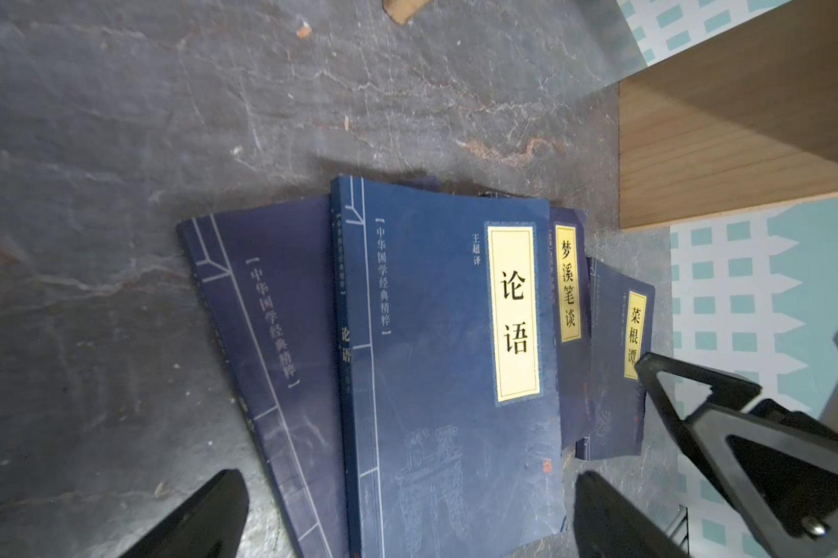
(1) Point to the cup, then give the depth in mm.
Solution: I don't see any cup in this image.
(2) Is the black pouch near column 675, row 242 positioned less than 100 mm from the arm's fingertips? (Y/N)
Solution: I can't find the black pouch in this picture.
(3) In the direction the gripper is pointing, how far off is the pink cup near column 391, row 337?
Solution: The camera can't see the pink cup from here.
(4) Where in the image can you see the topmost book?
Solution: column 440, row 371
